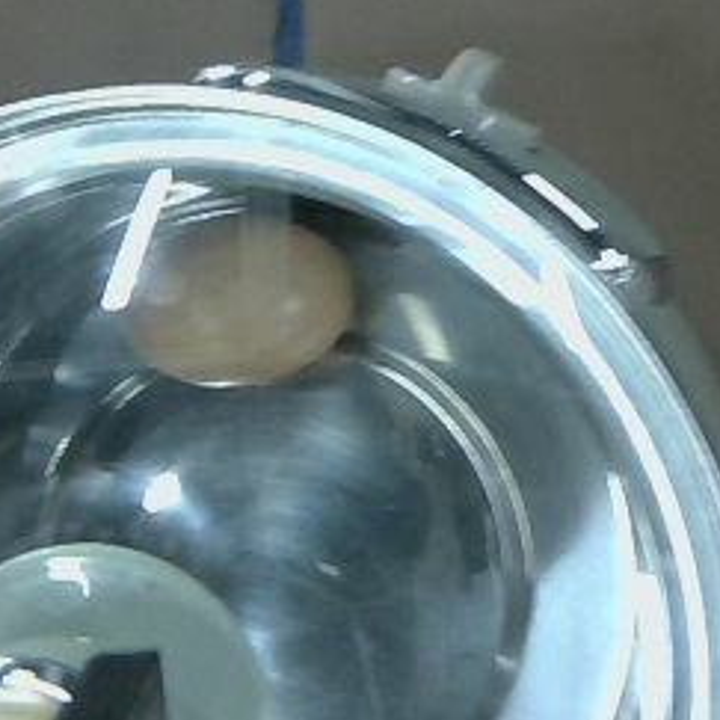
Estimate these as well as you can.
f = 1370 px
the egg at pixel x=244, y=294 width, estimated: 0.056 metres.
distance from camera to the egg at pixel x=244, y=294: 0.341 metres.
